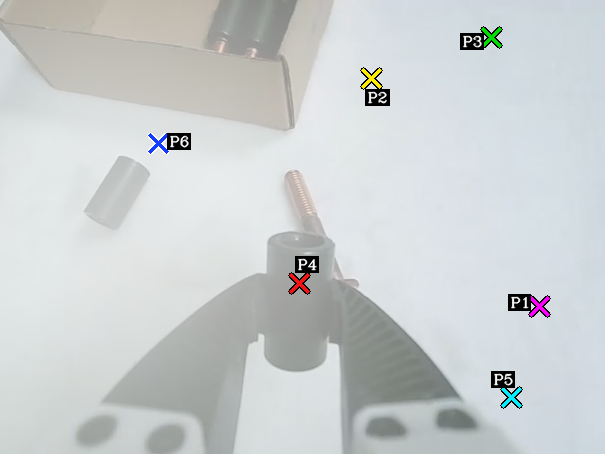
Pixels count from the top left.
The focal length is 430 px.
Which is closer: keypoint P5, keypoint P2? keypoint P5
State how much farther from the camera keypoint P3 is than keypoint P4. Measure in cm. 13.4
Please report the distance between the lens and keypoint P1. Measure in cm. 19.5
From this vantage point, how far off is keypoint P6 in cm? 23.8
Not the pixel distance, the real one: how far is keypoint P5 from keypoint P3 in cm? 20.3
